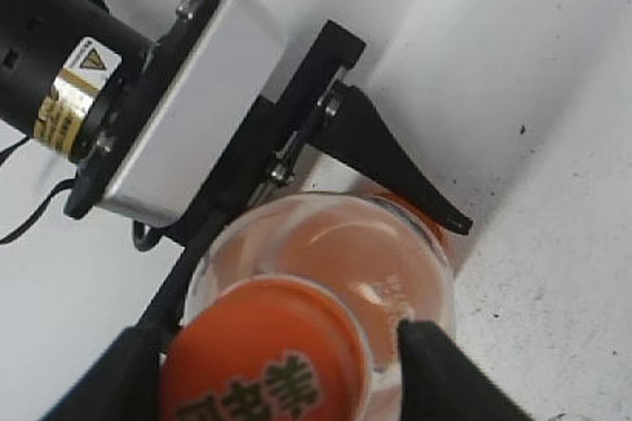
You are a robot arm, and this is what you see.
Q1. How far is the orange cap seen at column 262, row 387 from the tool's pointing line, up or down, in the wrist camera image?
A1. 1.0 cm up relative to the gripper axis.

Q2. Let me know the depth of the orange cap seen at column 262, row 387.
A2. I'd say 10.4 cm.

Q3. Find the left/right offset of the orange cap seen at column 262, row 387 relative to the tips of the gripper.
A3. Close to 0.3 cm to the left.

